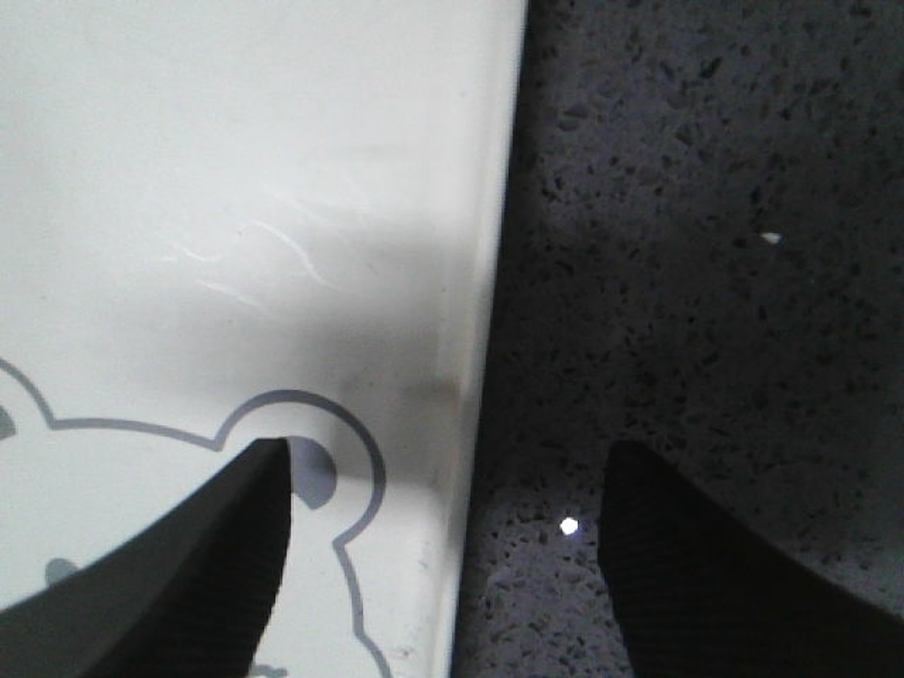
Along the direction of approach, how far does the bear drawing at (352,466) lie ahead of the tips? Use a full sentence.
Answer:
Depth-wise, along the approach, the bear drawing at (352,466) lies in front of the fingers by 0.017 m.
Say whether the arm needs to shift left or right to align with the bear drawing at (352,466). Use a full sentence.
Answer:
For alignment with the bear drawing at (352,466), the direction of travel is left.
